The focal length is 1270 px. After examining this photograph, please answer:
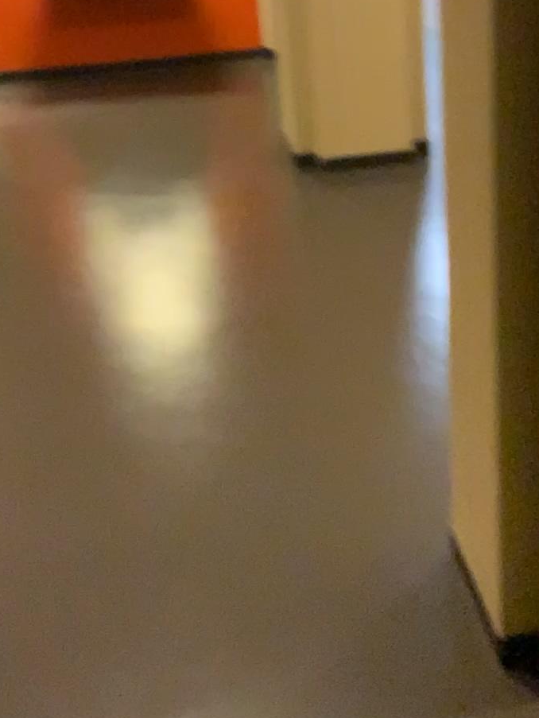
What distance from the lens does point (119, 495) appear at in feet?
14.7

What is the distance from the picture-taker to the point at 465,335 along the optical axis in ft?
10.8

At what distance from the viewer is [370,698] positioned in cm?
353

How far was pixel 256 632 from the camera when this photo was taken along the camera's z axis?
3.80 m

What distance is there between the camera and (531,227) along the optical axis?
306cm

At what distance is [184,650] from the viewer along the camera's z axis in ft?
12.3

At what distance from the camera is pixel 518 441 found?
3.35 m

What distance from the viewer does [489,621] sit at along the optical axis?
144 inches

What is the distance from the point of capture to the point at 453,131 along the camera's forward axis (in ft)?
10.1
